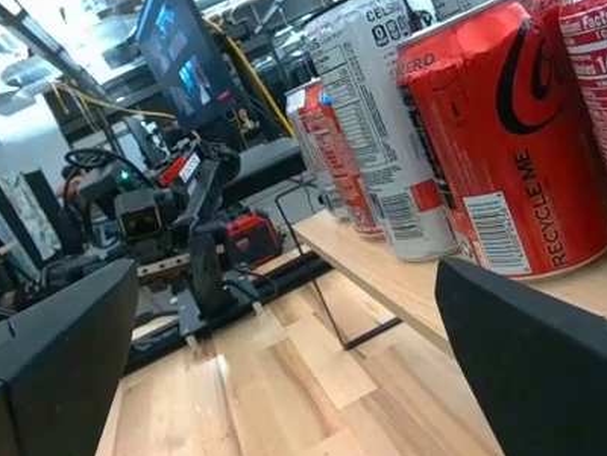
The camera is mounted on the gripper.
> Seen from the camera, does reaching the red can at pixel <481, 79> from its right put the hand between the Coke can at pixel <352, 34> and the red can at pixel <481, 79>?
no
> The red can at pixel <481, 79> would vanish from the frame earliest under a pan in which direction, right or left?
left
